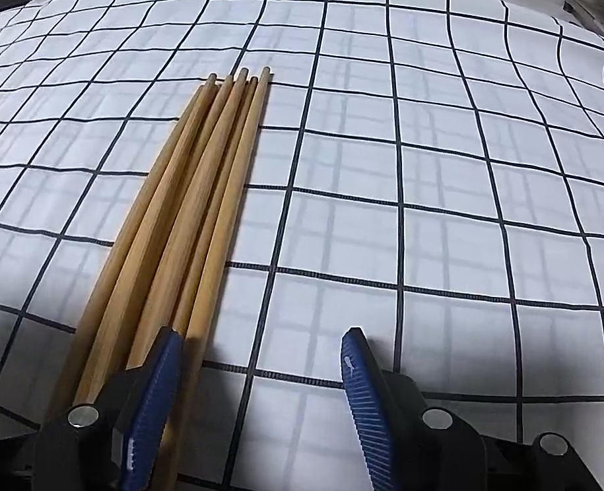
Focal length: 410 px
I'd like the distance from the camera to pixel x=571, y=84. Answer in a sentence.
The depth of pixel x=571, y=84 is 24cm.
From the camera's point of view, which is nearer: pixel x=483, y=449 or pixel x=275, y=98? Answer in a sentence.
When pixel x=483, y=449 and pixel x=275, y=98 are compared by distance to the camera, the closer is pixel x=483, y=449.
How much more distant from the viewpoint is pixel x=267, y=90 than pixel x=238, y=237? Answer in a sentence.
The offset in depth of pixel x=267, y=90 relative to pixel x=238, y=237 is 6cm.
I'm checking: pixel x=462, y=239 further than 9.8cm from the camera?
yes
